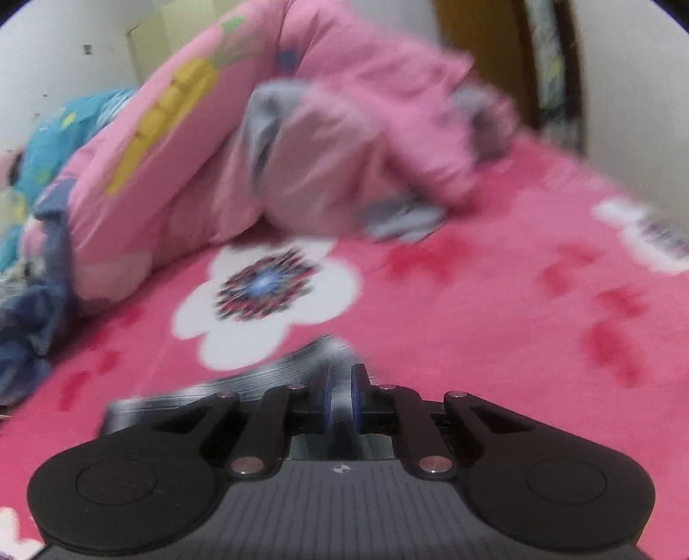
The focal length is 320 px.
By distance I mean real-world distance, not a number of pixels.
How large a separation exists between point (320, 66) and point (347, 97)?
18.9 centimetres

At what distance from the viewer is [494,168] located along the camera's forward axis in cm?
52.0

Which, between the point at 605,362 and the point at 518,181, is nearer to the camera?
the point at 605,362

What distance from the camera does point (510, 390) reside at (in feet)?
0.652

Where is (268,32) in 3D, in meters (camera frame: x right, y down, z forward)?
(-0.136, -0.485, 0.438)

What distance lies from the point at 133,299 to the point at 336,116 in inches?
15.80

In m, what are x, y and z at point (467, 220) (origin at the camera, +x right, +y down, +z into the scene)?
(0.162, -0.097, 0.388)

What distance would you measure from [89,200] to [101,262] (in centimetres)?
9.8

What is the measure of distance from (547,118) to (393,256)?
2.891 m

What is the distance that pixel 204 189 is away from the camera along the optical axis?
46.0cm

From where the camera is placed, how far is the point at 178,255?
50.0 cm

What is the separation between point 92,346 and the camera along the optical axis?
36.6 centimetres

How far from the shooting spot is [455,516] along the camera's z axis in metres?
0.043

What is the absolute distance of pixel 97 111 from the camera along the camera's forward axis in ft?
1.996

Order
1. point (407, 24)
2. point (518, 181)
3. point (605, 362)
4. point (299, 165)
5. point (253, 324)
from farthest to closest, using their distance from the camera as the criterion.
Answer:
point (407, 24) > point (518, 181) > point (299, 165) > point (253, 324) > point (605, 362)

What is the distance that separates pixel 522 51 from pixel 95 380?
106.77 inches

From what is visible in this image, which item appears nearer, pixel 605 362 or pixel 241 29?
pixel 605 362

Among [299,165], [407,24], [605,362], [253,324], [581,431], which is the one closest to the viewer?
[581,431]

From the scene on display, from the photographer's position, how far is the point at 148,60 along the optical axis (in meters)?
1.418

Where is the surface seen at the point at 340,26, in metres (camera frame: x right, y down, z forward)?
(-0.002, -0.454, 0.406)

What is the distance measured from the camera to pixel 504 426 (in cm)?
7.1

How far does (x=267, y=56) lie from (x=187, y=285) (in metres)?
0.445

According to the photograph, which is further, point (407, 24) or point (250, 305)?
point (407, 24)
